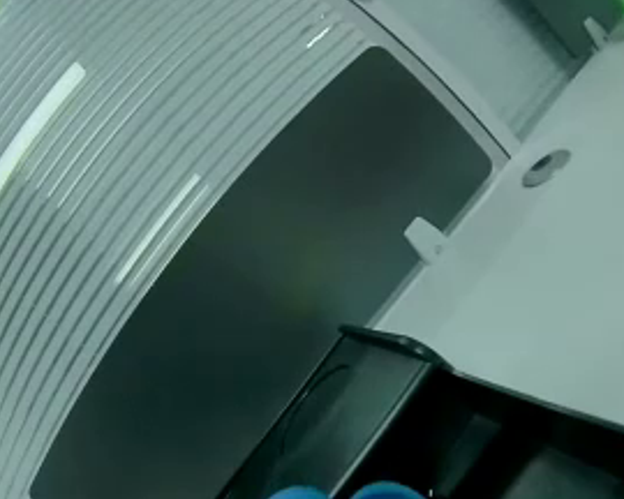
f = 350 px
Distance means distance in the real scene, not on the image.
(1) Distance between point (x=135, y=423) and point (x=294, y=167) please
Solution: 37.8 cm
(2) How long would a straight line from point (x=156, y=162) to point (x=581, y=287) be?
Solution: 47.5 cm
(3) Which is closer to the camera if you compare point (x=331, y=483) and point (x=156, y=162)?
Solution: point (x=331, y=483)
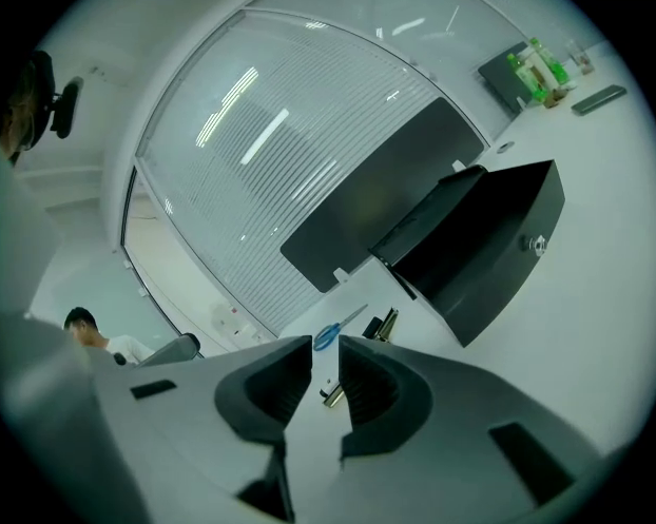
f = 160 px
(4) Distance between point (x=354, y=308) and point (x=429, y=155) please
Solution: 51.1 cm
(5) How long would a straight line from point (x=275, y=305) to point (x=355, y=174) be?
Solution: 60.6 cm
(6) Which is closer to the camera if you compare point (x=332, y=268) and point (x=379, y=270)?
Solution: point (x=379, y=270)
